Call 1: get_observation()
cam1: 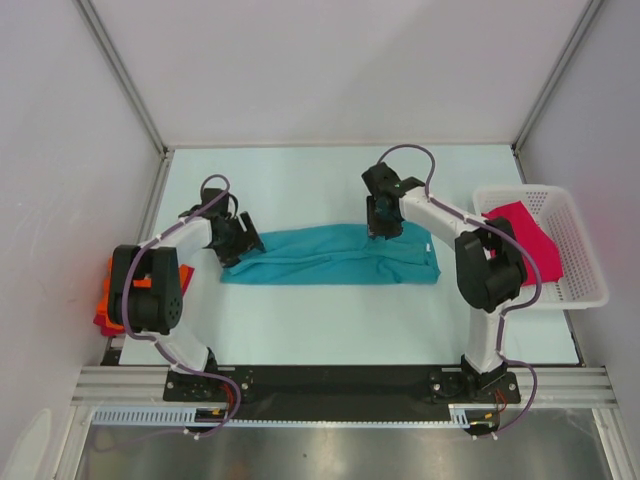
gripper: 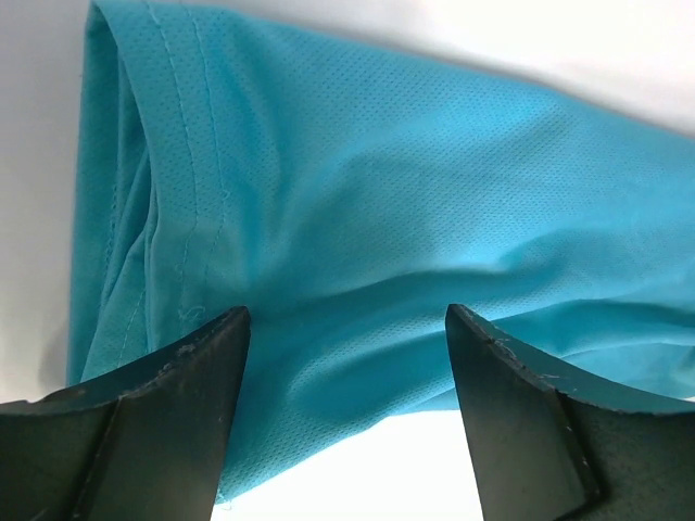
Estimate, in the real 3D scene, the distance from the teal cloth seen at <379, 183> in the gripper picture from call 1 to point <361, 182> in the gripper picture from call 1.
0.8 cm.

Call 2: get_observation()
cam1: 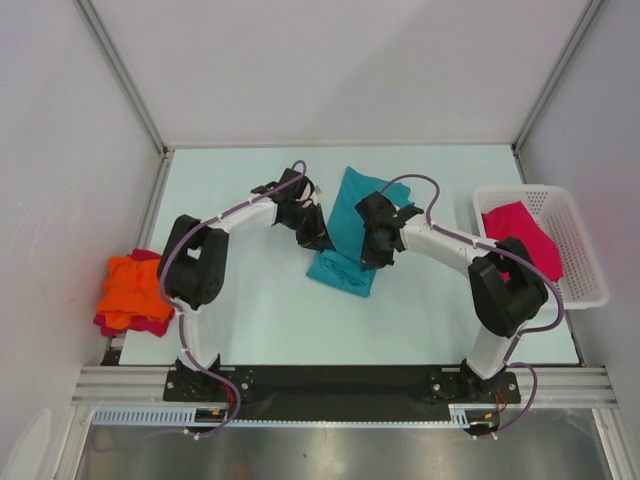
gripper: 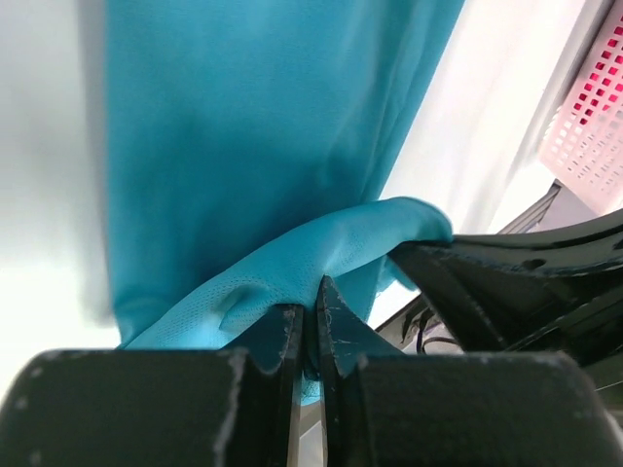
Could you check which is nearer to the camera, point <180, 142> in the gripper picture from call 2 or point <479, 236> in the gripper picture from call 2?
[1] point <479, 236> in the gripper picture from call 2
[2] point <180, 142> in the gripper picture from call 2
2

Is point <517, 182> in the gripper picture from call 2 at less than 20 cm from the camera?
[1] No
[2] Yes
1

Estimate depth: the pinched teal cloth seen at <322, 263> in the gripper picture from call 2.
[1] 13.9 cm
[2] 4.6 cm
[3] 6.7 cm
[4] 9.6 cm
1

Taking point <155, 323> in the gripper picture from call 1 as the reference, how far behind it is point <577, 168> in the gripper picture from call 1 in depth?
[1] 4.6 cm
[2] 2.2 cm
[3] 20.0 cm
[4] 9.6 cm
1

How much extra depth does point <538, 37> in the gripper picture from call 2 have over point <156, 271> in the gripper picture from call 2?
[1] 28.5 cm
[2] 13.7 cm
2

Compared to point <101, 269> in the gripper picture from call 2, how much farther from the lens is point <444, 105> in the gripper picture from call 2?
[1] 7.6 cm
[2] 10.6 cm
2

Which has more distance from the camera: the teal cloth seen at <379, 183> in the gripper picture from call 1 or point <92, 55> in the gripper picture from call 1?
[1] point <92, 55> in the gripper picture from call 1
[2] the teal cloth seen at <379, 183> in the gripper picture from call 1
2

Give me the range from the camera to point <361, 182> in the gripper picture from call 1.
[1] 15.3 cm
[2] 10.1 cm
1

